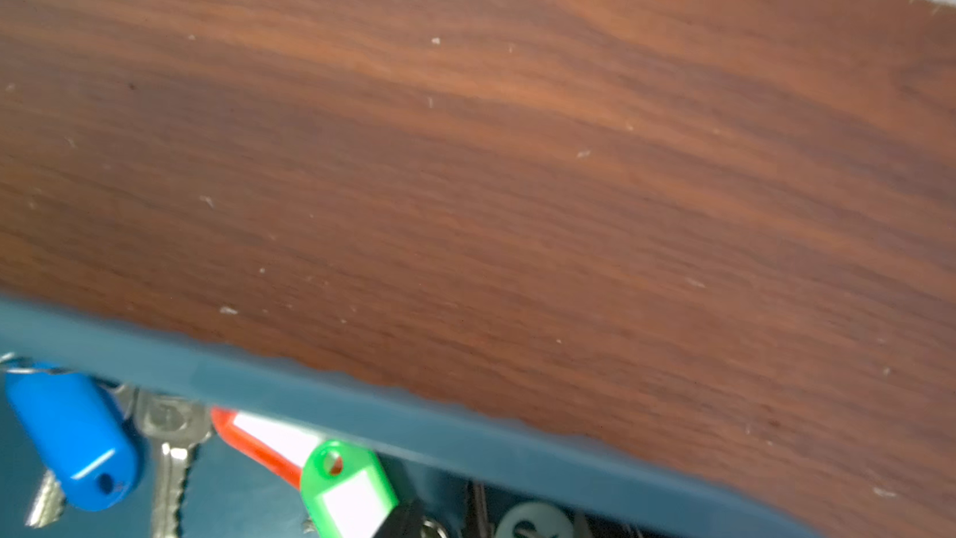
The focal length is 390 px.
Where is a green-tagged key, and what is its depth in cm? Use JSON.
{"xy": [347, 491], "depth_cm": 10.5}
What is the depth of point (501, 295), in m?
0.119
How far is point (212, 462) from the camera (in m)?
0.116
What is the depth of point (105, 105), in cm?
13.0
